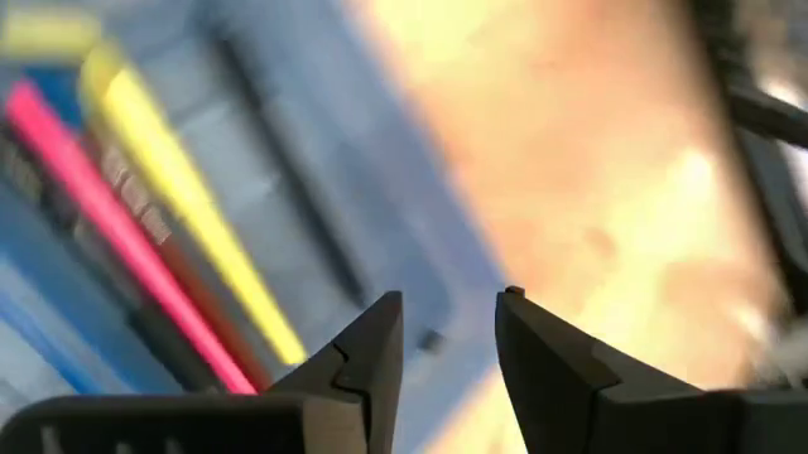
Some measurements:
Prompt: Suppose you stand behind the camera facing the same way. Which shoulder, right or left, is the yellow pen at column 190, row 201 closer to?
A. left B. right
Response: A. left

Prompt: Is the pink pen at column 120, row 227 inside a full-height crop that spans from the image's left edge to the gripper?
A. yes B. no
Response: A. yes

